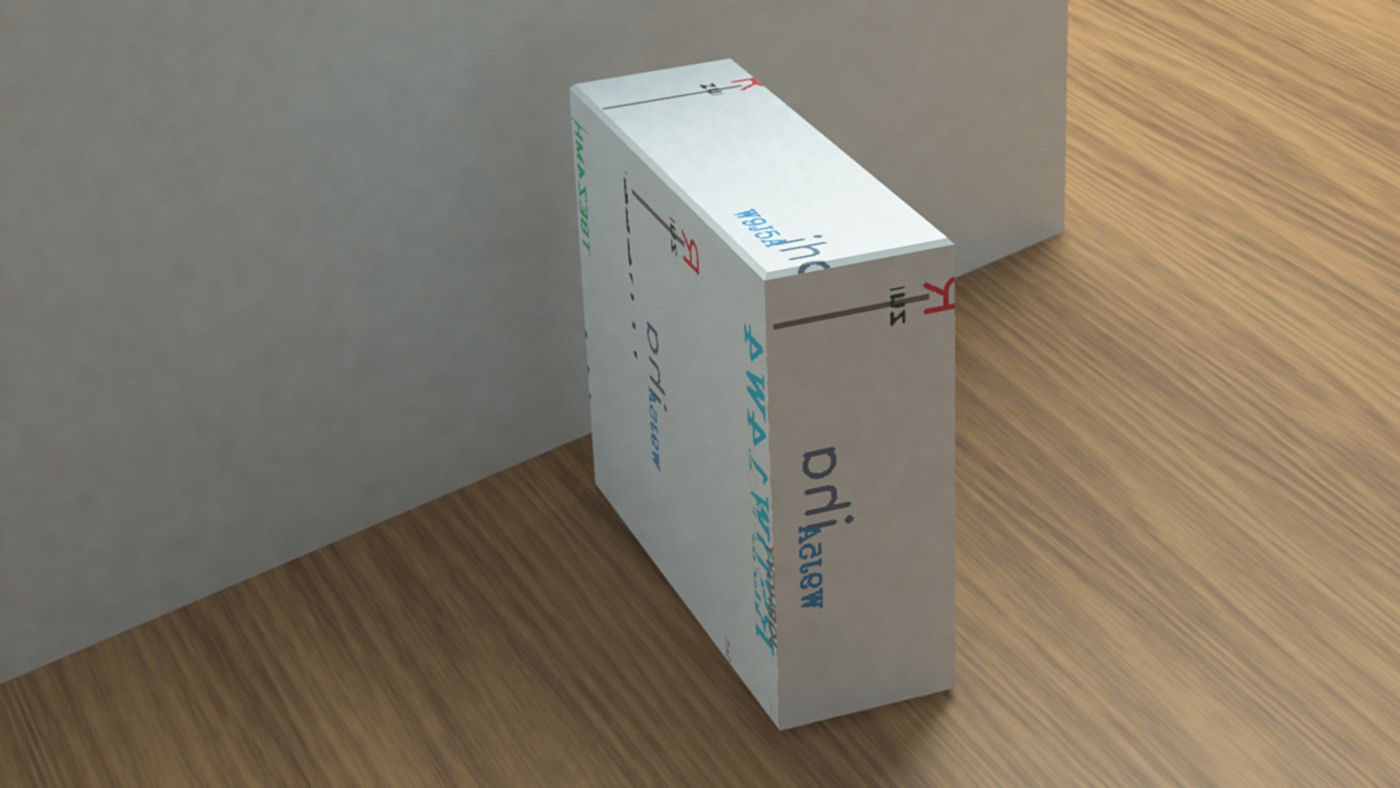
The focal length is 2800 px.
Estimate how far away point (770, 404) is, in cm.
37.9
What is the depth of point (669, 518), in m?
0.434
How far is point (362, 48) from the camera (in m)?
0.432
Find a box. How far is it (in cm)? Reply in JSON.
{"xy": [771, 386], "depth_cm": 37.8}
